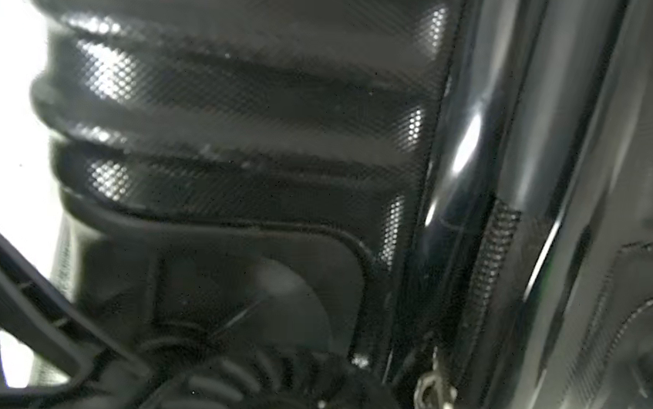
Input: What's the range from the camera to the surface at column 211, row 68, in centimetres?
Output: About 10.2 cm.
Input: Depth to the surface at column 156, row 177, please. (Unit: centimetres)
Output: It's roughly 11.1 cm from the lens.
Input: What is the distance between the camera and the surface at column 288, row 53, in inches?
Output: 3.9 in or so.
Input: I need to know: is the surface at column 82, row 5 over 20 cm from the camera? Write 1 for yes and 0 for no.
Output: 0
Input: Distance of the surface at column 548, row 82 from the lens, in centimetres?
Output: 9.1 cm.
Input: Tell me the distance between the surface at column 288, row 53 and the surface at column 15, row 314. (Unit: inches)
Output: ~3.2 in
